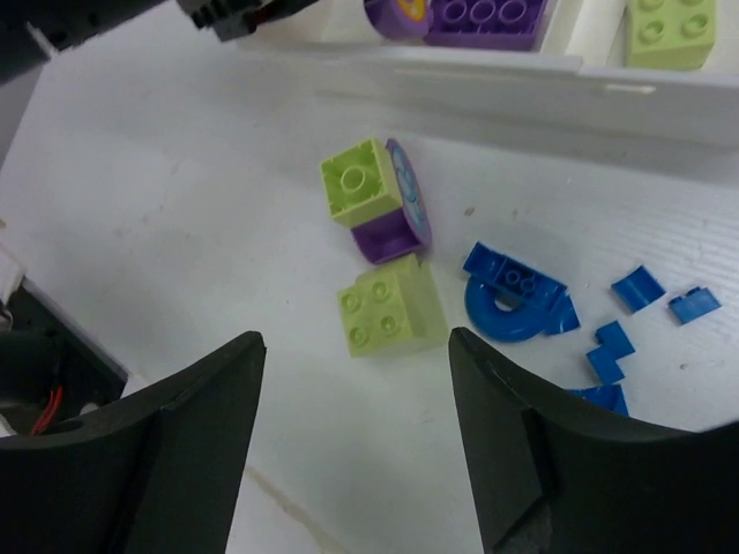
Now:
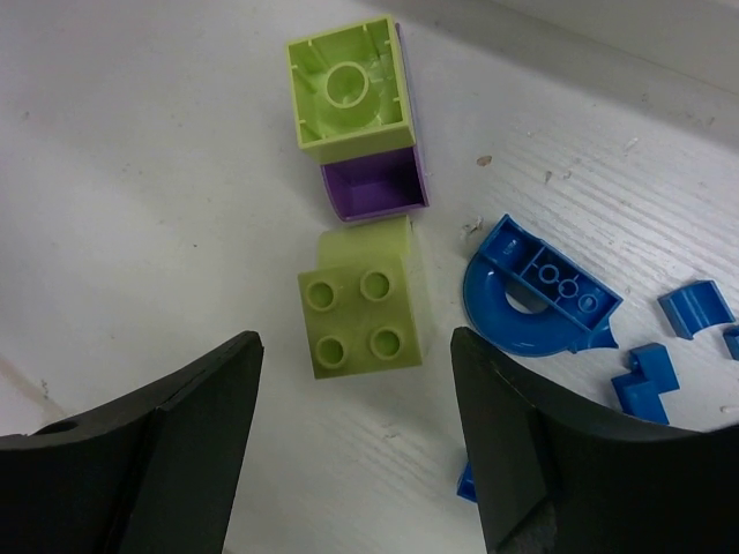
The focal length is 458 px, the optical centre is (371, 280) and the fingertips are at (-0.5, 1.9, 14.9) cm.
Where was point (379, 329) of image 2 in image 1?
[383, 316]
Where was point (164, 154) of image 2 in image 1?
[268, 244]
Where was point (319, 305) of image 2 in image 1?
[348, 308]
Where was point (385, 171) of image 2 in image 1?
[397, 229]
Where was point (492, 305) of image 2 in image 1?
[485, 309]
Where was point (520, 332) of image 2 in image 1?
[505, 325]
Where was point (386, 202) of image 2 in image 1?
[402, 249]
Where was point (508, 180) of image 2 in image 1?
[487, 222]
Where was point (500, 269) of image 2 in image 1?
[483, 281]
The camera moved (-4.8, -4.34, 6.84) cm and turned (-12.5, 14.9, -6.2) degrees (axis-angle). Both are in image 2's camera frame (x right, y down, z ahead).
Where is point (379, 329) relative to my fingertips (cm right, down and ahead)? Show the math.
Same point in image 1: (383, 316)
Lens distortion: small
With the camera's turn undone = (383, 316) rotated by (12.5, -14.9, 6.2) degrees = (263, 209)
Disparity in y = 209 - 329 = -120 px
Pixels from centre = 209 - 280 = -71 px
Depth = (focal length · move down - pixels from centre · move ahead) / disparity = (458 · (-4.34) - (-71) · 6.84) / (-120) = (-1987.72 - (-485.64)) / (-120) = -1502.08 / (-120) = 12.5 cm
Right of the camera = (x - centre x) · depth / focal length = (379 - 371) · 12.5 / 458 = 0.2 cm
Down from the camera = (y - centre y) · depth / focal length = (329 - 280) · 12.5 / 458 = 1.3 cm
Offset = (right, down, depth) - fingertips = (0.2, 1.3, 12.5) - (-0.5, 1.9, 14.9) = (0.7, -0.6, -2.4) cm
Is that point where the fingertips would close? no
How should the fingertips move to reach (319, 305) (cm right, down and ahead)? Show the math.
Same point in image 1: (348, 308)
Lens distortion: small
With the camera's turn undone = (348, 308) rotated by (12.5, -14.9, 6.2) degrees = (225, 196)
Disparity in y = 196 - 305 = -109 px
Pixels from centre = 196 - 280 = -84 px
Depth = (focal length · move down - pixels from centre · move ahead) / disparity = (458 · (-4.34) - (-84) · 6.84) / (-109) = (-1987.72 - (-574.56)) / (-109) = -1413.16 / (-109) = 13.0 cm
Right of the camera = (x - centre x) · depth / focal length = (319 - 371) · 13.0 / 458 = -1.5 cm
Down from the camera = (y - centre y) · depth / focal length = (305 - 280) · 13.0 / 458 = 0.7 cm
Offset = (right, down, depth) - fingertips = (-1.5, 0.7, 13.0) - (-0.5, 1.9, 14.9) = (-1.0, -1.2, -1.9) cm
Is that point where the fingertips would close? no
